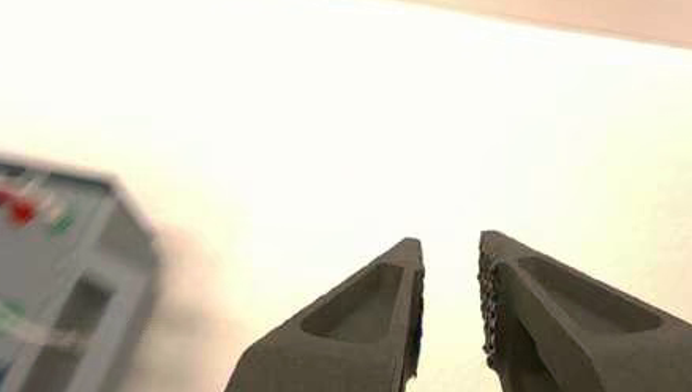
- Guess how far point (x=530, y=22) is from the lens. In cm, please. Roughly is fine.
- About 53 cm
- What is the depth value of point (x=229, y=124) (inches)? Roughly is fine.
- About 20 in
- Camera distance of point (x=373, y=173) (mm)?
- About 475 mm
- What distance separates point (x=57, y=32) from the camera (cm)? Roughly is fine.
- About 57 cm
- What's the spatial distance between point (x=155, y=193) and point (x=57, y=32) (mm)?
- About 196 mm
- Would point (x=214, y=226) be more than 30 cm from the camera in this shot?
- Yes
